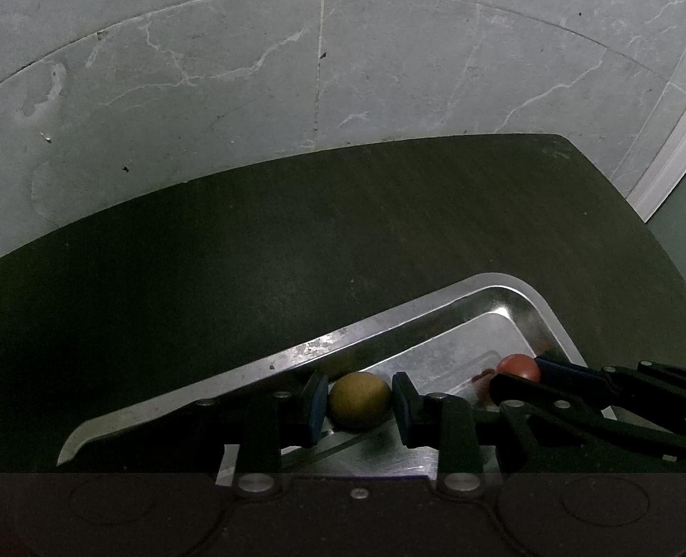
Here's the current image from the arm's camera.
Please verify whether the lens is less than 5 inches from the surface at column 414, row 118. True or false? false
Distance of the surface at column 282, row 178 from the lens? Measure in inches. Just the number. 10.2
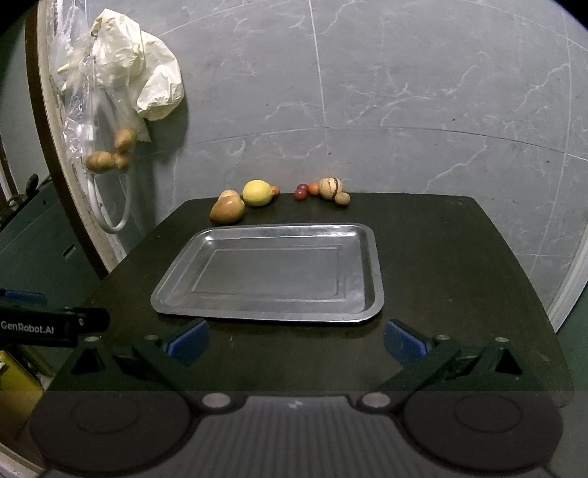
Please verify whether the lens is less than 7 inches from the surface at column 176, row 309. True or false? false
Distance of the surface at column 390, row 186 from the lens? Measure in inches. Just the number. 21.2
